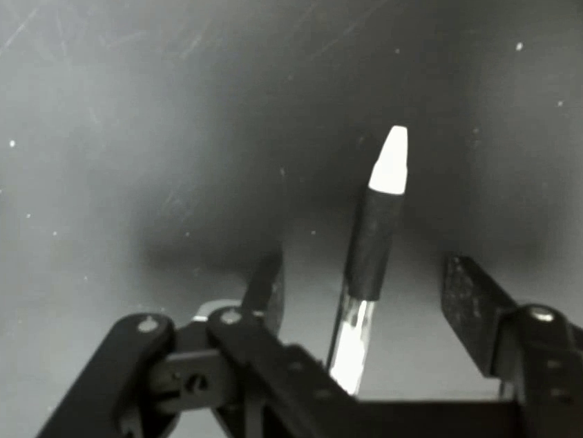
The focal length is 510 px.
The range from the camera to the pen @ (374, 247) is 160 millimeters.
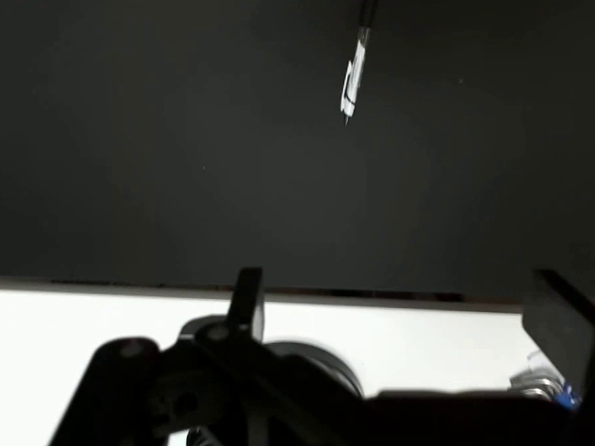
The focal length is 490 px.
The range from the camera to the pen @ (354, 74) is 451 millimeters.
